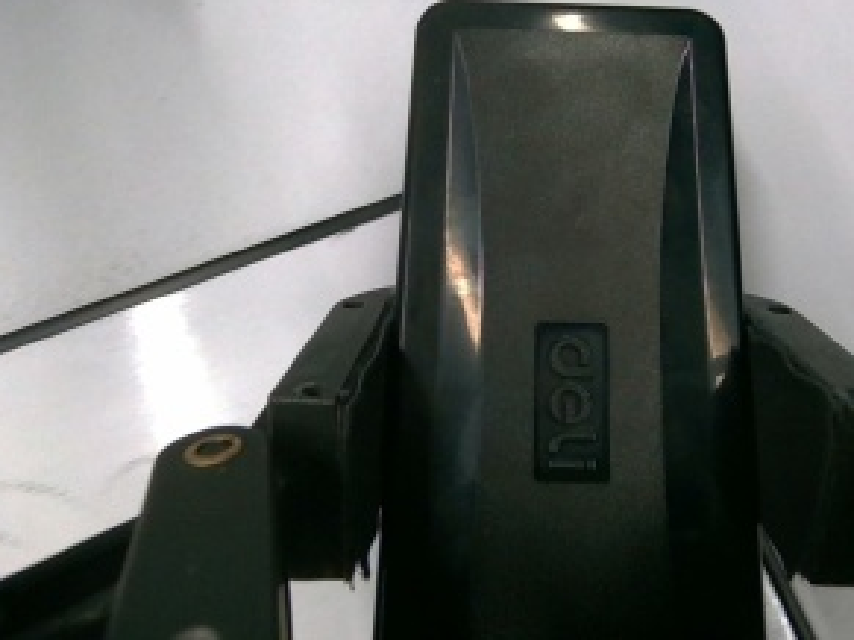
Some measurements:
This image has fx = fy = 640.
the logo at (573, 350) estimated length:
19 mm.
